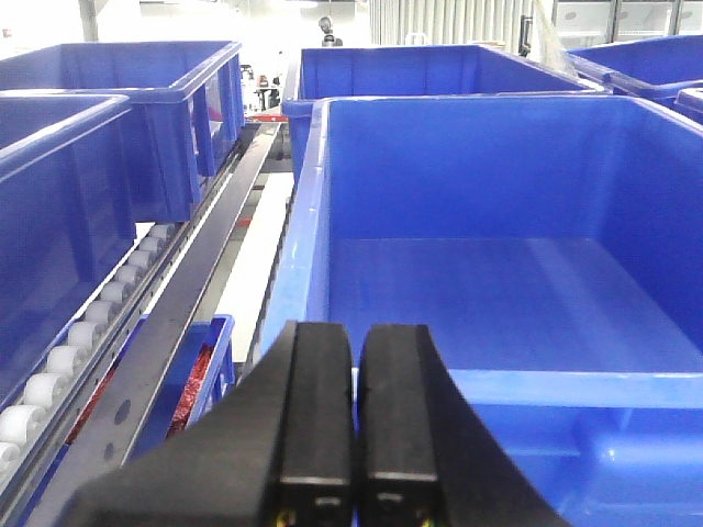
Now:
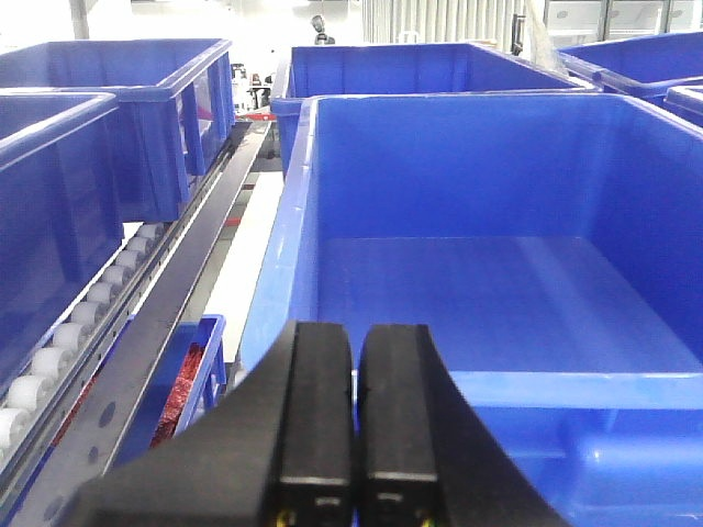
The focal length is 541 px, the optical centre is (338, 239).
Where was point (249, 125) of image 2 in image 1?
[259, 127]
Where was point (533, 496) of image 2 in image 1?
on the gripper
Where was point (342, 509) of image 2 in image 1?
on the gripper
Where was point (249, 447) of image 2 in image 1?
on the gripper
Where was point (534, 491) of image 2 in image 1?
on the gripper
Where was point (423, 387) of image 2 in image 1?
on the gripper
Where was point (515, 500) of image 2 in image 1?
on the gripper
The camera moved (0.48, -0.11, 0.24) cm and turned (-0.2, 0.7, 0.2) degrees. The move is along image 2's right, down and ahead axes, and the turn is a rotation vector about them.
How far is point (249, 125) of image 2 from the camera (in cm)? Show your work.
Match in image 1: (259, 127)
Lens distortion: small
Without the rotation = (259, 127) rotated by (0.2, -0.7, -0.2) degrees = (252, 125)
Disparity in x = 252 - 249 = 3 px, too small to triangulate
Estimated depth: about 104.2 cm
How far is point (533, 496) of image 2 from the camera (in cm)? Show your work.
Match in image 1: it moves with the camera, so can't triangulate
Estimated depth: about 6.9 cm
